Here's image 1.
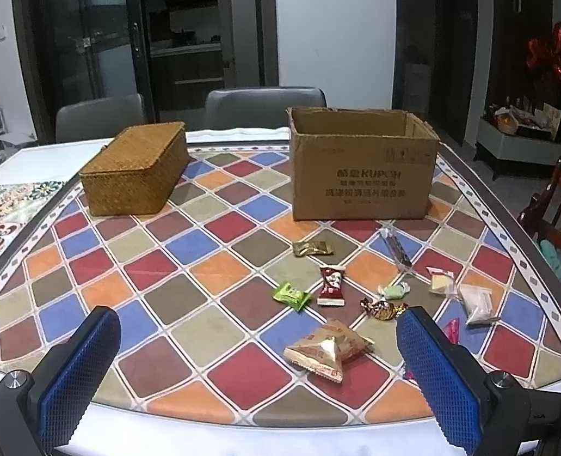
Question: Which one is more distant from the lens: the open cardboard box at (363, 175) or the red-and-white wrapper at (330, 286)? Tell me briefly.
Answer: The open cardboard box is further away.

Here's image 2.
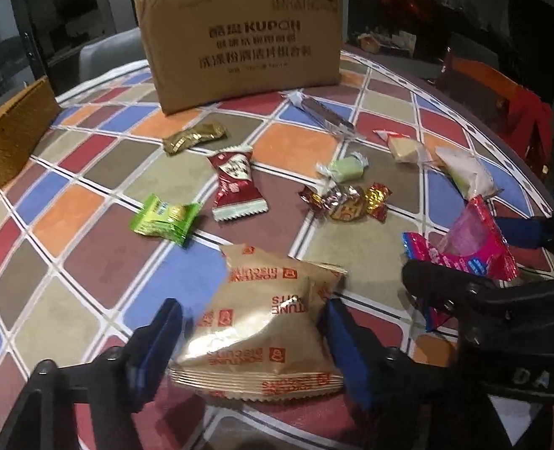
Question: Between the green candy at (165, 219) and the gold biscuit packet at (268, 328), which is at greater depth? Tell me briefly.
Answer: The green candy.

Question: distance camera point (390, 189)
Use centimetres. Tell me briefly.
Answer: It's roughly 18.4 cm from the lens.

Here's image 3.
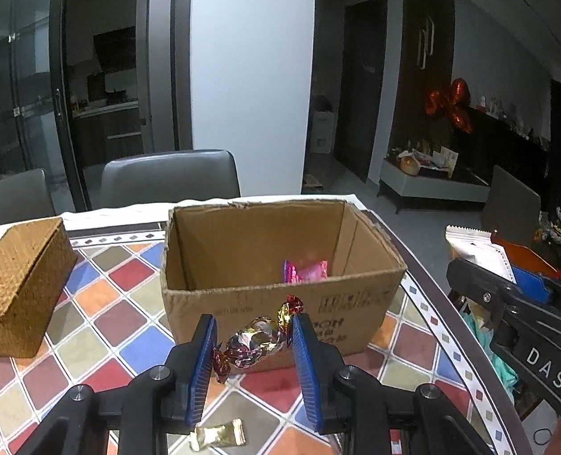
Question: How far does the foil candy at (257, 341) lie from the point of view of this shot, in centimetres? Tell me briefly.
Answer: 10.8 cm or so.

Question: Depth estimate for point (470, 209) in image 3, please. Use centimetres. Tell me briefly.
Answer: I'd say 264.9 cm.

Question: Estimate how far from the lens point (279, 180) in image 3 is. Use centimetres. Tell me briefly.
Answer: 151.5 cm or so.

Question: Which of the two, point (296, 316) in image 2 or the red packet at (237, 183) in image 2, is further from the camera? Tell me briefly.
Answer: The red packet at (237, 183) in image 2, by depth.

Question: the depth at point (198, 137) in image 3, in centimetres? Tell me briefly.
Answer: That's 128.0 cm.

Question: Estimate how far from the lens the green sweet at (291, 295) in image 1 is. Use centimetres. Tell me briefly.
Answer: It's about 40.5 cm away.

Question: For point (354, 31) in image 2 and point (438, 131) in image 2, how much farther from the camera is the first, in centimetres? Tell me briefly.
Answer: 164.2 cm more distance.

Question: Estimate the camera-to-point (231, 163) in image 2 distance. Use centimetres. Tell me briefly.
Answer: 17.0 cm.

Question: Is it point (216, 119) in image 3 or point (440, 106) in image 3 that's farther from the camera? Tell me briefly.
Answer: Point (440, 106) in image 3, I'd say.

